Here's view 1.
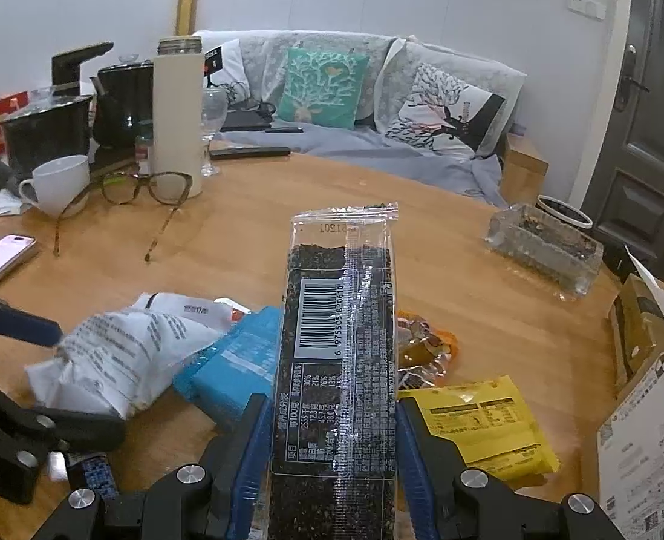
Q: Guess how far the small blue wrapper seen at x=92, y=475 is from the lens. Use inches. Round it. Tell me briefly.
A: Looks like 5 inches.
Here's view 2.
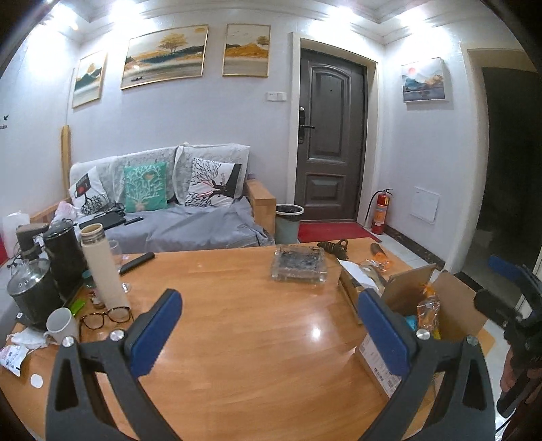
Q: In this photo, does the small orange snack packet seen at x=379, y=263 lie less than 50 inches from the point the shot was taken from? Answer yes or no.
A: Yes
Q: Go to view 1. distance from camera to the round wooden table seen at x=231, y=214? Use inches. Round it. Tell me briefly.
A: 17 inches or so.
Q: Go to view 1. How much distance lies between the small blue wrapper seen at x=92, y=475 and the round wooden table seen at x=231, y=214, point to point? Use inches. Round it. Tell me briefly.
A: About 13 inches apart.
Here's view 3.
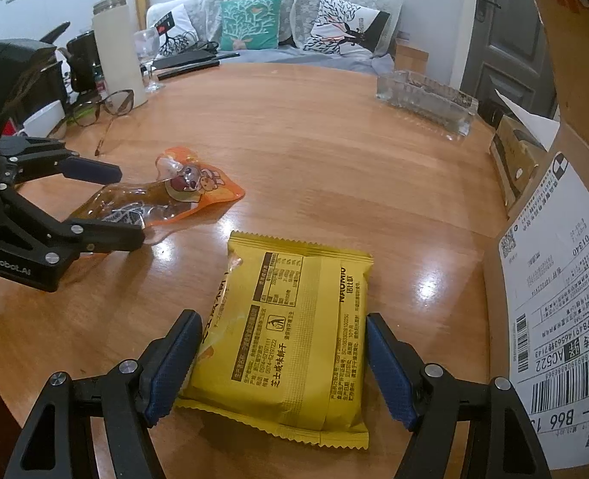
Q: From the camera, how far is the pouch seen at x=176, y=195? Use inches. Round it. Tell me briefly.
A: Estimated at 7 inches.
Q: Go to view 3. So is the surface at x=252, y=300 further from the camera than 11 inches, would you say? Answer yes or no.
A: No
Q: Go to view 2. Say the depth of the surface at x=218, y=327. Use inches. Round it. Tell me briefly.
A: Depth: 15 inches.
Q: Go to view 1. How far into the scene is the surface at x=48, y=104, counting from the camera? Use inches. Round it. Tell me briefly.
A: Estimated at 15 inches.
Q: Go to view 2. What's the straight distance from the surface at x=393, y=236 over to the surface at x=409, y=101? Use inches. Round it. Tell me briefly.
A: Around 58 inches.
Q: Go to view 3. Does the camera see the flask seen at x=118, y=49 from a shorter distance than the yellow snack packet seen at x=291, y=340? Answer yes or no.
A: No
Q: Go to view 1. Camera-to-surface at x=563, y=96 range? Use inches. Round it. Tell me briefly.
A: About 53 inches.
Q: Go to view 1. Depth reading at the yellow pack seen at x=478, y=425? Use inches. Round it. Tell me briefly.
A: Estimated at 7 inches.
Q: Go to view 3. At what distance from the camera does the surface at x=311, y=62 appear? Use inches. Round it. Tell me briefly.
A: 38 inches from the camera.
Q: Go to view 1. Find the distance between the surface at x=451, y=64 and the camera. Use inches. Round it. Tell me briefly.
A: Close to 54 inches.
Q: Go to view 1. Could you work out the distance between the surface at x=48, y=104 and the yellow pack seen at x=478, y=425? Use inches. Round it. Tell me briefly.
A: My estimate is 24 inches.
